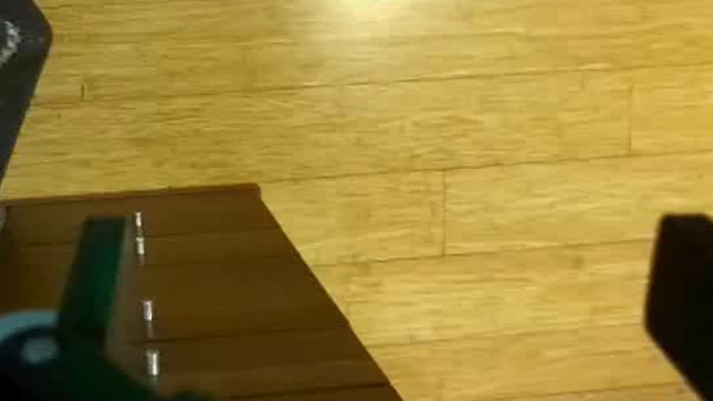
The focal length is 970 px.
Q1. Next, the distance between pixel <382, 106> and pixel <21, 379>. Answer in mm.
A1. 1372

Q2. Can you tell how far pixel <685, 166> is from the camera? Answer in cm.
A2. 160.6

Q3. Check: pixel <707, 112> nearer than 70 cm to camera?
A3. no

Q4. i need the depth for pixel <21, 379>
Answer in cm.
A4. 10.7

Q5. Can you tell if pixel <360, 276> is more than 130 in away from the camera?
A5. no

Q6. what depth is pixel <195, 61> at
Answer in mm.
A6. 1381

